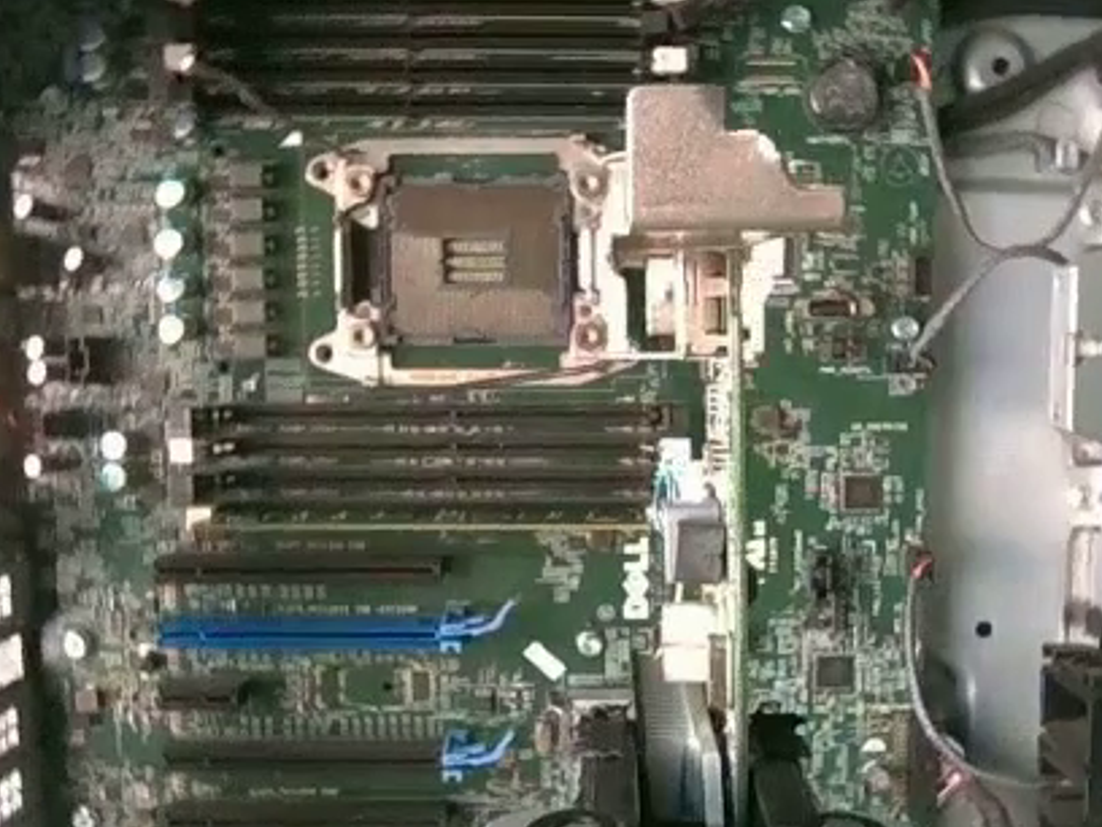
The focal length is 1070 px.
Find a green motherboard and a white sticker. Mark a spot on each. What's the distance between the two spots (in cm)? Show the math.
Green motherboard: at (387, 506), depth: about 33.4 cm
White sticker: at (541, 660), depth: about 34.2 cm
Gap in the image plane: about 6.9 cm
Depth gap = 34.2 - 33.4 = 0.8 cm
Straight-line distance = sqrt(gap in the image plane^2 + depth gap^2) = sqrt(6.9^2 + 0.8^2) = 6.9 cm
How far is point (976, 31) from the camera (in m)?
0.342
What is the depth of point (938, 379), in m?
0.350
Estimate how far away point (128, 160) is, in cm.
32.7
